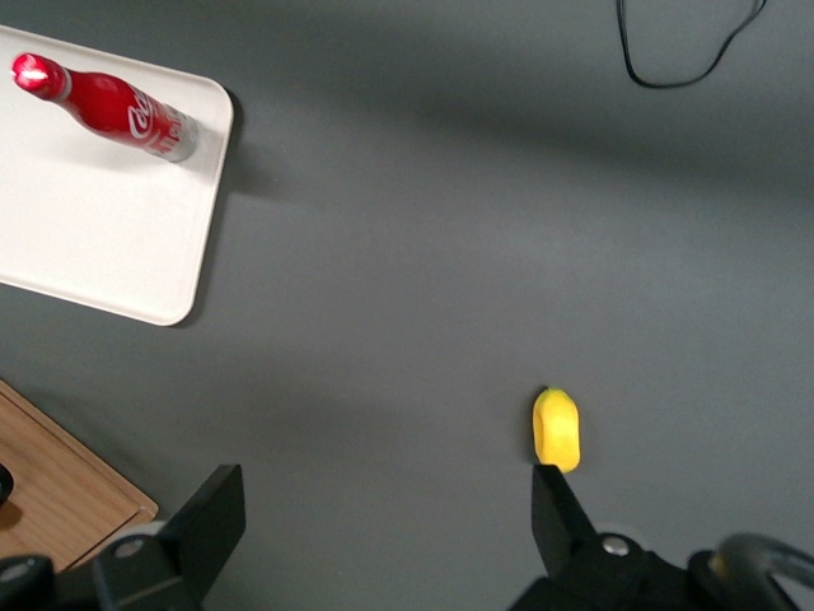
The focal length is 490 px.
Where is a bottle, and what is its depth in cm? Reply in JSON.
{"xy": [117, 111], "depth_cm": 40.1}
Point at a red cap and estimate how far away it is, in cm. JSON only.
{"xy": [38, 75], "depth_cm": 34.1}
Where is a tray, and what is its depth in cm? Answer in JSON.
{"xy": [106, 222], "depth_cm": 53.3}
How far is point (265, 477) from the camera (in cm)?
55.2
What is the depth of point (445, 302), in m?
0.526
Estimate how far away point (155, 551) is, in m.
0.102
